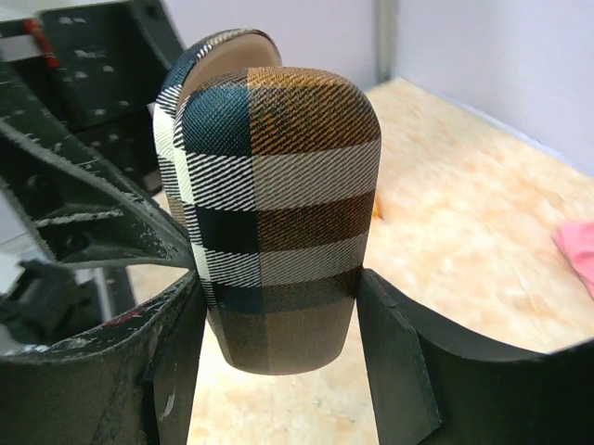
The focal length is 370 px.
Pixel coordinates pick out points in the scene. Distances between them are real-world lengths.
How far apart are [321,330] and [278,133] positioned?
8.1cm

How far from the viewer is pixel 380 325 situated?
115mm

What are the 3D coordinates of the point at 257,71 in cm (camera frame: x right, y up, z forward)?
(-1.0, 4.0, 9.3)

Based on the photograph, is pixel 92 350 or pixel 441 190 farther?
pixel 441 190

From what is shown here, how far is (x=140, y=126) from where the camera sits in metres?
0.198

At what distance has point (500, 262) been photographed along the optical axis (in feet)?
1.620

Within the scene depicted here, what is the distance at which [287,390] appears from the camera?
1.421 ft

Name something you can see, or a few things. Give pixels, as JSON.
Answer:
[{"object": "orange fleck", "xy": [376, 209]}]

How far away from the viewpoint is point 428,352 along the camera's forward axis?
0.077m

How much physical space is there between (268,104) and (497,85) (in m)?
0.704

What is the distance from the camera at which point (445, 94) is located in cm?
76.8

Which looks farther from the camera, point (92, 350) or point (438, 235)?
point (438, 235)

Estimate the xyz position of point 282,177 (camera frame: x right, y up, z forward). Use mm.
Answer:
(-4, 13, 101)

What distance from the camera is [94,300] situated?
0.549 m

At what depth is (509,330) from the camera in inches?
17.08

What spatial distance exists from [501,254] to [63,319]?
59.0 centimetres

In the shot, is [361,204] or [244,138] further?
[361,204]

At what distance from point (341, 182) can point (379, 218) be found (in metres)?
0.491
